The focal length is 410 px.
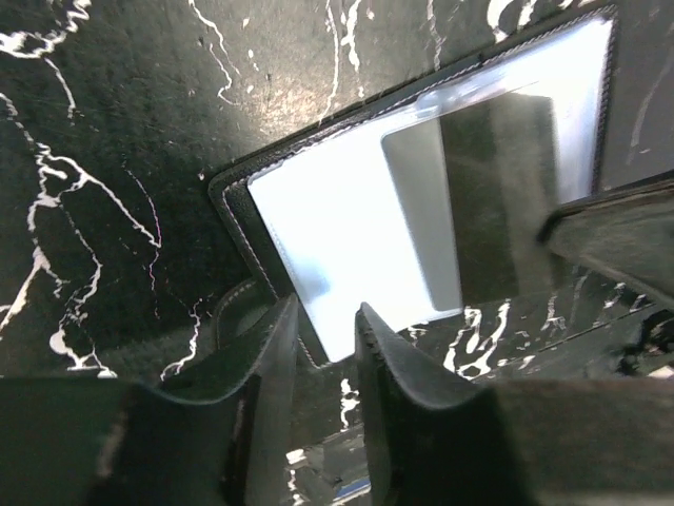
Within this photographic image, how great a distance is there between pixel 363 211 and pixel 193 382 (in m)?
0.091

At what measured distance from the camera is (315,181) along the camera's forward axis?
5.37 inches

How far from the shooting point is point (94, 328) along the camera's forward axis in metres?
0.137

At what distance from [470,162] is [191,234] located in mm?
101

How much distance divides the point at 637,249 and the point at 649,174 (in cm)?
11.3

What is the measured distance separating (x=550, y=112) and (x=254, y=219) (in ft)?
0.380

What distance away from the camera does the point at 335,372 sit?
20.0 centimetres

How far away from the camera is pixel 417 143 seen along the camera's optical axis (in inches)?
5.55

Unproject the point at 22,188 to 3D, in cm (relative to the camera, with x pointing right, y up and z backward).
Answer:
(-8.1, 1.8, -10.7)

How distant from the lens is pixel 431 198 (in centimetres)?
15.4

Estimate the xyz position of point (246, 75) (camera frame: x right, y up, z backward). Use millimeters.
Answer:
(-23, 50, -114)

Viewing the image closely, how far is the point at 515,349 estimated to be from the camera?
0.858ft

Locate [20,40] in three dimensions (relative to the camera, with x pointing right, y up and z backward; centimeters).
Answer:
(-7.0, 4.8, -9.2)

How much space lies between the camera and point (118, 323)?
5.48 inches

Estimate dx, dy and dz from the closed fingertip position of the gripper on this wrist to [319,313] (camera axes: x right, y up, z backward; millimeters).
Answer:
(-2, -4, -17)

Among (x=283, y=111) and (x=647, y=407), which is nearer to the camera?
(x=647, y=407)

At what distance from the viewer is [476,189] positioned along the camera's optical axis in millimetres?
156

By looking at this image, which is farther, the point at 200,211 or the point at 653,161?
the point at 653,161

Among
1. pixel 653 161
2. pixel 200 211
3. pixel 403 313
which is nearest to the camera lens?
pixel 200 211

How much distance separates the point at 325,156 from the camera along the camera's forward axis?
0.439 ft

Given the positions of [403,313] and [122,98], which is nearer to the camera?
[122,98]

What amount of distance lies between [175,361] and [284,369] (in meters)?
0.064

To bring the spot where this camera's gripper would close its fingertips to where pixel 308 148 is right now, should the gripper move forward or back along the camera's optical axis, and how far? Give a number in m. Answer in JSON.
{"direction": "back", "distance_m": 0.018}

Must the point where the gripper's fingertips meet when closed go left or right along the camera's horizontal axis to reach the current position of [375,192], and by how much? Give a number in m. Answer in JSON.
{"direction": "right", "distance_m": 0.018}

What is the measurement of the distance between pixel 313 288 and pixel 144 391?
12.1cm

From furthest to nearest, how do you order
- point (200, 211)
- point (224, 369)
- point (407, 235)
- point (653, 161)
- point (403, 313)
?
point (653, 161) → point (403, 313) → point (407, 235) → point (200, 211) → point (224, 369)

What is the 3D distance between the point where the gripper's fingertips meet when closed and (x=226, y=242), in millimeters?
41
